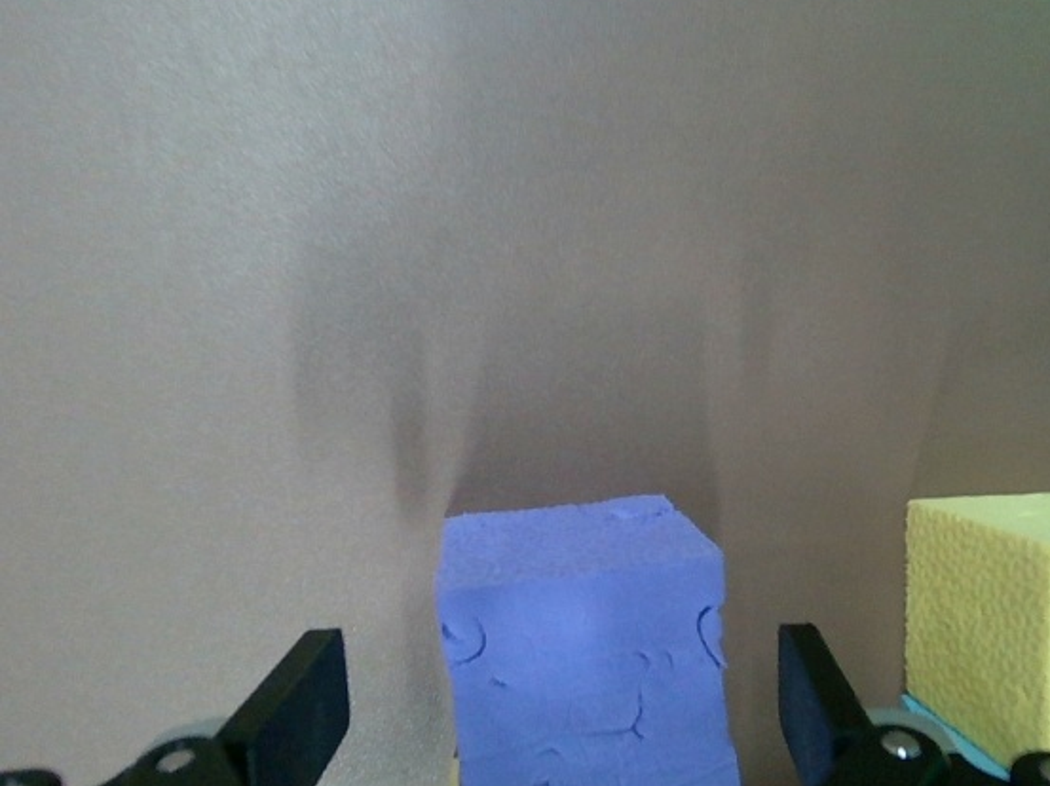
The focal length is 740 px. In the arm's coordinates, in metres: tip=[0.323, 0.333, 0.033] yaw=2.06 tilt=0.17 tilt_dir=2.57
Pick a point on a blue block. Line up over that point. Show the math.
Blue block: pixel (580, 621)
Where the gripper would land: (563, 637)
Offset right in the picture ≈ 0.001 m
Offset up in the picture ≈ 0.013 m
Picture right, in the arm's axes = (cos(yaw), sin(yaw)) = (cos(2.06), sin(2.06)) = (-0.470, 0.883)
Picture up, in the arm's axes = (-sin(yaw), cos(yaw)) = (-0.883, -0.470)
Move = offset right * picture right + offset up * picture up = 0.001 * (-0.470, 0.883) + 0.013 * (-0.883, -0.470) = (-0.012, -0.005) m
Target = tip + move = (0.323, 0.333) + (-0.012, -0.005) = (0.311, 0.328) m
Distance to move = sqrt((-0.012)^2 + (-0.005)^2) = 0.013 m
Lined up already (within 0.02 m)? 0.013 < 0.02, so yes
